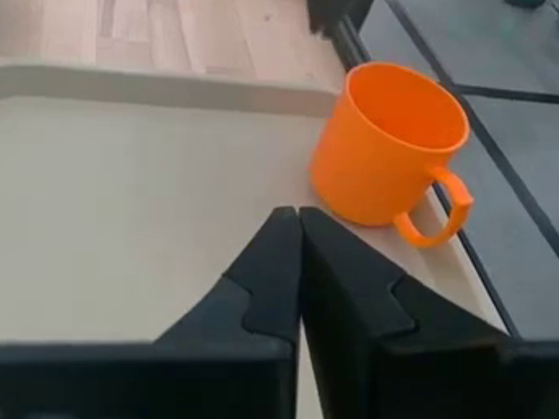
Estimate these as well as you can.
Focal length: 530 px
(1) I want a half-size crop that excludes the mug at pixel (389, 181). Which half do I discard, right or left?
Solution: right
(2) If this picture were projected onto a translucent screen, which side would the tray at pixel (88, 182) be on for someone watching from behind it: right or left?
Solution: right
